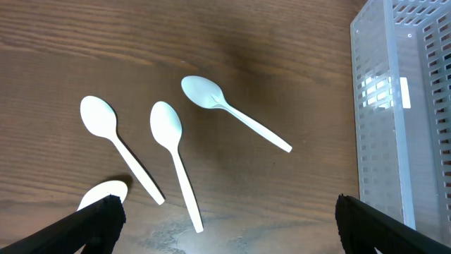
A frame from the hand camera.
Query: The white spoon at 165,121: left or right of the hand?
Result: That's left.
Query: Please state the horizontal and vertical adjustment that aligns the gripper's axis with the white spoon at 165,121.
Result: In the tool frame, pointing the fingers straight at the white spoon at 165,121 calls for a shift of 7.8 cm left and 4.8 cm down.
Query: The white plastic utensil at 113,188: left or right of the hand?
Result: That's left.
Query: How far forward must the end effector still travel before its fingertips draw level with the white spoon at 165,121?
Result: It's 19.4 cm.
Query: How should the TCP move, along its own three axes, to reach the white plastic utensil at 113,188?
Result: Go 13.3 cm left, 10.9 cm down and 13.8 cm forward.
